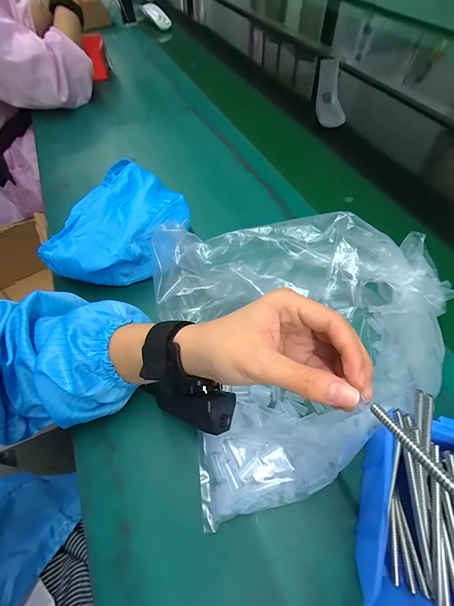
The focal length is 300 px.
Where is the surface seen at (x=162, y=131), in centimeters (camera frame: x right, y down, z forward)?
(-15.6, -41.4, 71.8)

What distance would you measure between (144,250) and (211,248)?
11.4cm

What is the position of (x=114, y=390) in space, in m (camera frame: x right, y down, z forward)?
(-0.098, 0.076, 0.259)

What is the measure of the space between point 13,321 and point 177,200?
0.235 metres

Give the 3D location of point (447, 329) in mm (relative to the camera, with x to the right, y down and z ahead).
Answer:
(917, 112, 1239)

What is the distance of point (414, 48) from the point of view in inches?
65.81

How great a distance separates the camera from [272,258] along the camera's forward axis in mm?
337

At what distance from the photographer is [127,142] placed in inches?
27.15

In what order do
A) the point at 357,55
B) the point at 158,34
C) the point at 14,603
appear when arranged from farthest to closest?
the point at 357,55, the point at 158,34, the point at 14,603

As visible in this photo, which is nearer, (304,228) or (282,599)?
(282,599)

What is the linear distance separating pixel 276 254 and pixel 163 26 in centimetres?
115.6

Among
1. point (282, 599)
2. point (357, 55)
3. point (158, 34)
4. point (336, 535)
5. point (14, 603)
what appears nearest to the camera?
point (282, 599)

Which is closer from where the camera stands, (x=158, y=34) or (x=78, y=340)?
(x=78, y=340)

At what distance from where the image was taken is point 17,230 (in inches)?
25.86

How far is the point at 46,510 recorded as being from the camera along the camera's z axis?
14.46 inches

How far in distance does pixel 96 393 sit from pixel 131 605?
153mm

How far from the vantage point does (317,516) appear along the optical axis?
0.809 feet

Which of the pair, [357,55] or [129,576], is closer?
[129,576]

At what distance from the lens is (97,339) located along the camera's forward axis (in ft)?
0.808

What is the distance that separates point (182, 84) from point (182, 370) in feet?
2.177

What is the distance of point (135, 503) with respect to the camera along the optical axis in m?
0.255

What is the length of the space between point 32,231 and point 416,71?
2.252 meters

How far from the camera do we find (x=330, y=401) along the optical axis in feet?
0.548
